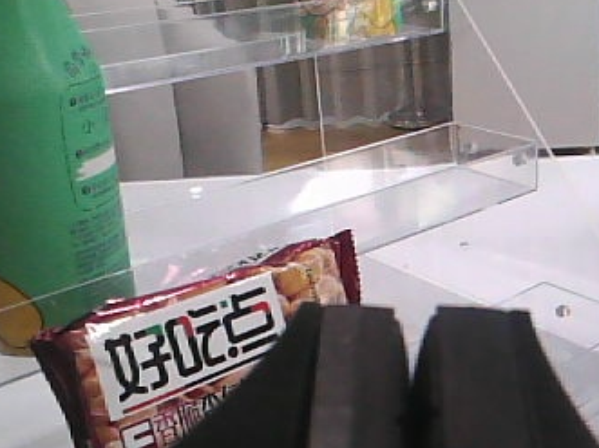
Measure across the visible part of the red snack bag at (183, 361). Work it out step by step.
Physical span: about 13.4 cm
Endpoints: (66, 415), (357, 282)
Span in the image = sqrt((357 - 66)^2 + (415 - 282)^2) = 320 px
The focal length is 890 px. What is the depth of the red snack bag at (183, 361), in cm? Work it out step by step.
Depth = focal length * physical span / span in the image = 890 * 13.4 / 320 = 37.3 cm
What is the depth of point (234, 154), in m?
1.641
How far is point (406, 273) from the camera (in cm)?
68.3
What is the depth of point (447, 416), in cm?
8.7
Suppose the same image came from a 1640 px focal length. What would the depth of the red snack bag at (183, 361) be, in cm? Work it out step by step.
Depth = focal length * physical span / span in the image = 1640 * 13.4 / 320 = 68.7 cm
